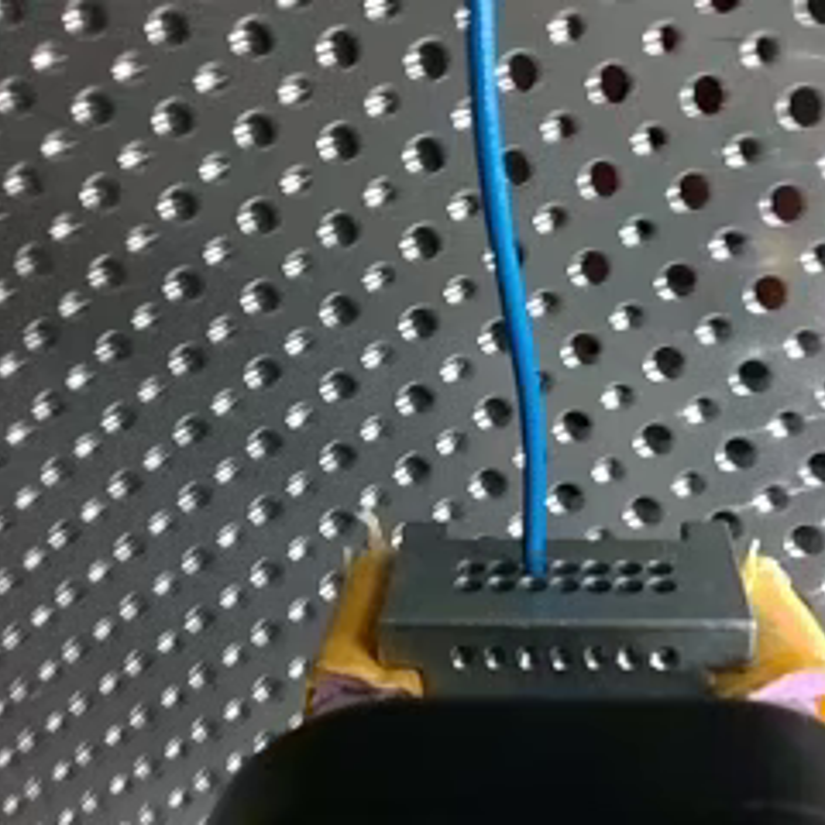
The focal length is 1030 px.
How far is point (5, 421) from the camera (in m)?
0.283
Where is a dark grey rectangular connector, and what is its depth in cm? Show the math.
Position in the image: (634, 617)
Endpoints: (383, 611), (751, 611)
Span in pixels = 751 - 383 = 368 px
Actual span ≈ 4.0 cm
Distance from the camera = focal length × actual span / span in pixels = 1030 × 4.0 / 368 = 11.2 cm
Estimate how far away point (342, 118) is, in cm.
23.4
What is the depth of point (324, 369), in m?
0.260
